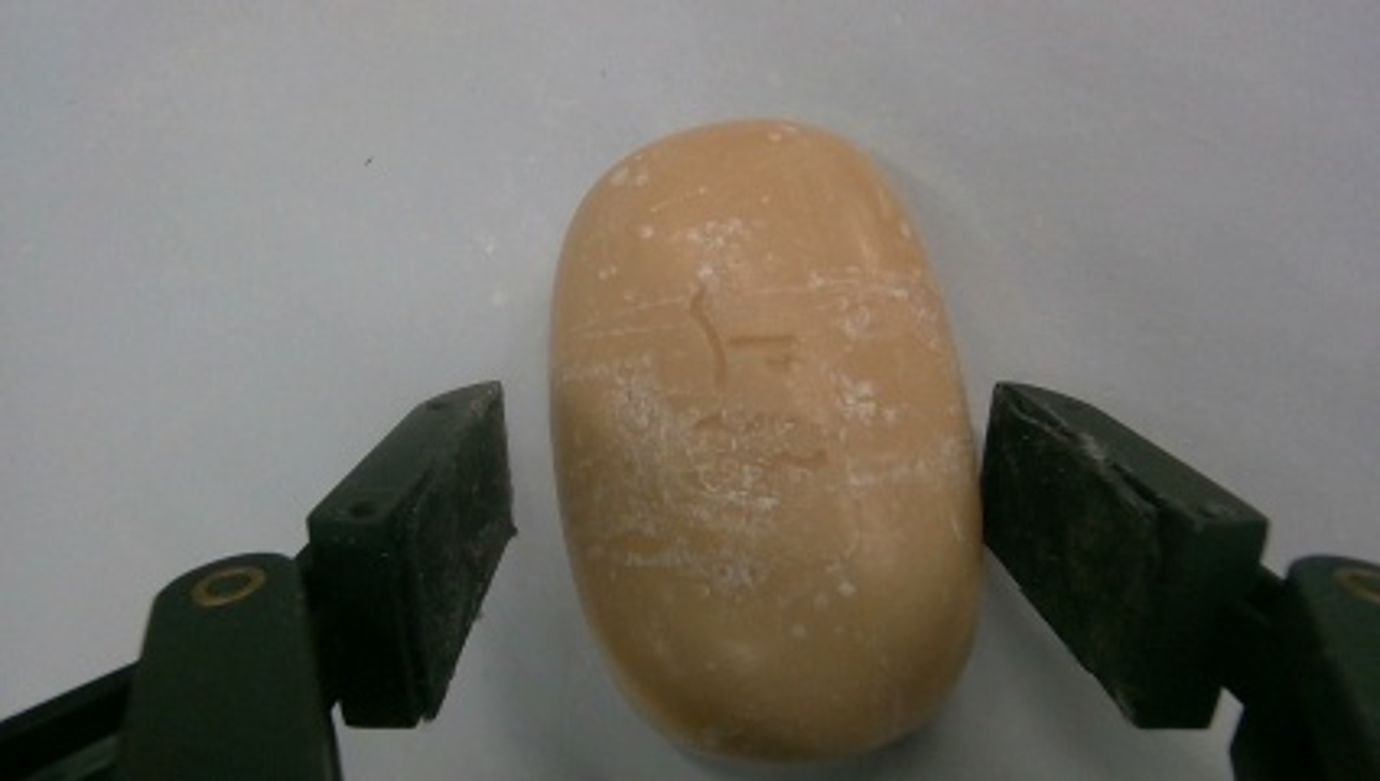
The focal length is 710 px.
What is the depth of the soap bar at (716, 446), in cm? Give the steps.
Actual size: about 4.8 cm
Endpoints: (559, 464), (969, 419)
Size in pixels = sqrt((969 - 559)^2 + (464 - 419)^2) = 412 px
Distance from the camera = focal length * actual size / size in pixels = 710 * 4.8 / 412 = 8.3 cm
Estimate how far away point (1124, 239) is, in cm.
11.3
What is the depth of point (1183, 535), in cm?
6.2
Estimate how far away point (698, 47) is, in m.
0.13
